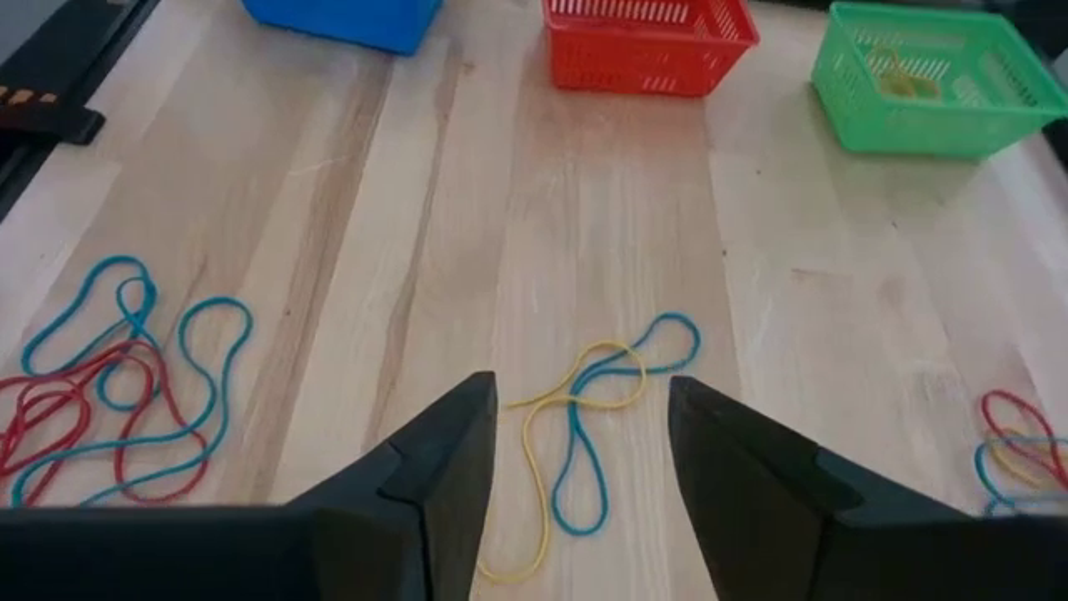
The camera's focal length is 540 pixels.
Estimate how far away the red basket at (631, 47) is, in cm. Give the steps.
Actual span ≈ 13.8 cm
Opposite edges: (549, 48), (748, 48)
Apparent span = 748 - 549 = 199 px
Depth = focal length × actual span / apparent span = 540 × 13.8 / 199 = 37.4 cm
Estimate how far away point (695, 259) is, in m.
0.341
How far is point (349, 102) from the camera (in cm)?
37.5
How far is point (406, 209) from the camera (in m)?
0.335
